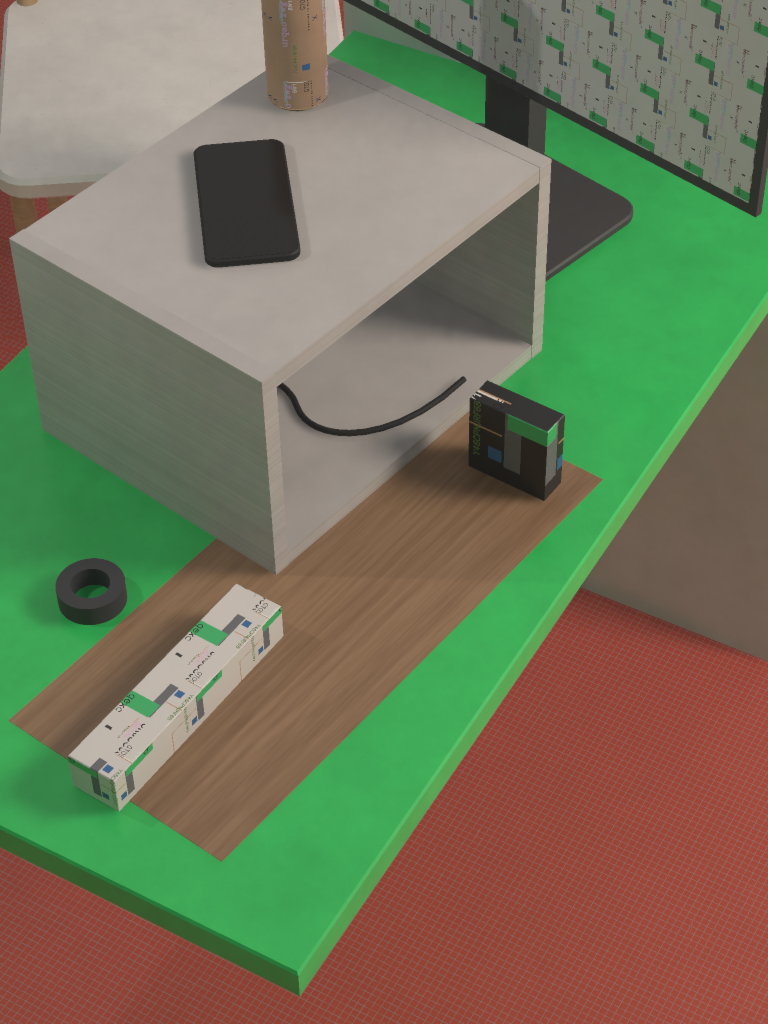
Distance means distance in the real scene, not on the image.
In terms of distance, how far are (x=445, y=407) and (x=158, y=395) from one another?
27.9cm

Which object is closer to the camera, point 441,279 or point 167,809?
point 167,809

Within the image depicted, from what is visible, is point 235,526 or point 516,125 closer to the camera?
point 235,526

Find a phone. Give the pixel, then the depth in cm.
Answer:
(245, 203), 174.0 cm

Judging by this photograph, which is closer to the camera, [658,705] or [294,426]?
[294,426]

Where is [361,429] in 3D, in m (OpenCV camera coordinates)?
(-0.019, -0.071, 1.838)

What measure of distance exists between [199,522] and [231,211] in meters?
0.258

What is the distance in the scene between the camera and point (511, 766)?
8.245ft

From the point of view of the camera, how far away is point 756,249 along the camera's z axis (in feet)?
6.681

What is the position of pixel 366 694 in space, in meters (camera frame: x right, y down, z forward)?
(-0.014, 0.141, 1.658)

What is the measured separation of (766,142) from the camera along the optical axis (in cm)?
178.4

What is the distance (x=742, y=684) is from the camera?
2.595 m

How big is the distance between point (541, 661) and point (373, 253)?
1.019 metres

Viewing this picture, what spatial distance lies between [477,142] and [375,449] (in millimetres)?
272

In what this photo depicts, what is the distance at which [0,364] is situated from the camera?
3.027 metres

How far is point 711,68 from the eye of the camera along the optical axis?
178.2 cm

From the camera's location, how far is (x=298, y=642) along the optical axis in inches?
66.80

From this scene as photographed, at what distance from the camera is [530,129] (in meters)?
2.009
